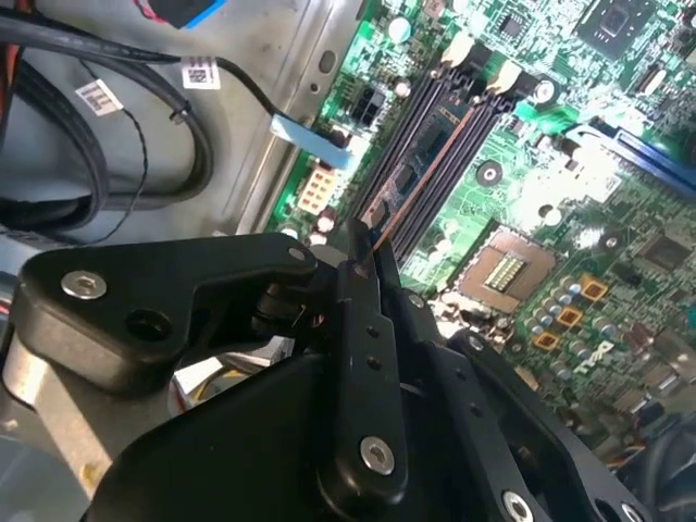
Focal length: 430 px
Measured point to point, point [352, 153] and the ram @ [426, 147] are 1.5 inches apart.
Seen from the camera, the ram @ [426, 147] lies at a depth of 6.1 inches.
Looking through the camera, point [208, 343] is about 3.8 inches away.
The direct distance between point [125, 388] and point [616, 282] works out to 9.2 inches.
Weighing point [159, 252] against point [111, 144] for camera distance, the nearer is point [159, 252].
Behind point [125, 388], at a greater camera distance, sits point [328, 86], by 4.6 inches.
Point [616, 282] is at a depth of 8.7 inches.
